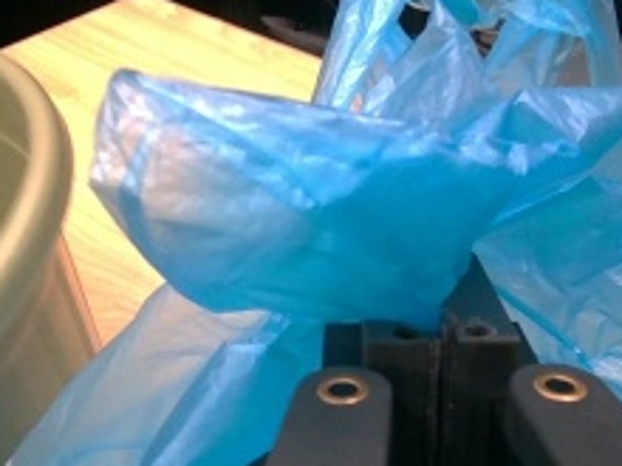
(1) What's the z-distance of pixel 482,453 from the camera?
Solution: 7.9 centimeters
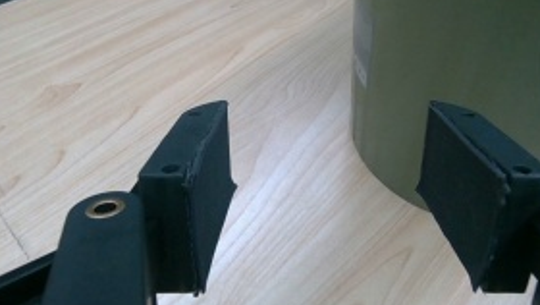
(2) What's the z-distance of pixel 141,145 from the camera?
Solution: 32.1 centimeters
